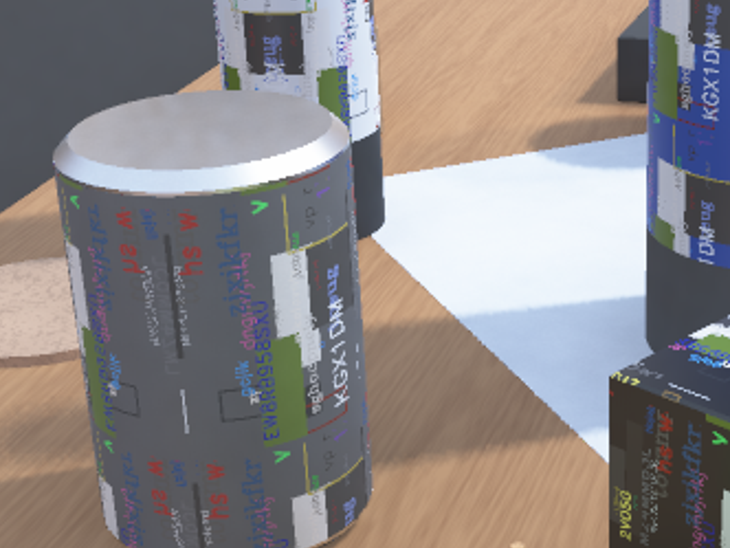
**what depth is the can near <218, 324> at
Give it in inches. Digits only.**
16

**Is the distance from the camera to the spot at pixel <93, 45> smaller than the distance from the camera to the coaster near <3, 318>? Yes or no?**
No

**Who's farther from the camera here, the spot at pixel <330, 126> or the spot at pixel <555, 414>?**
spot at pixel <555, 414>

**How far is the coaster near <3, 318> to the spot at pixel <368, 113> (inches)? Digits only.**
6

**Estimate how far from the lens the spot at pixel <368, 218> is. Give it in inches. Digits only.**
25

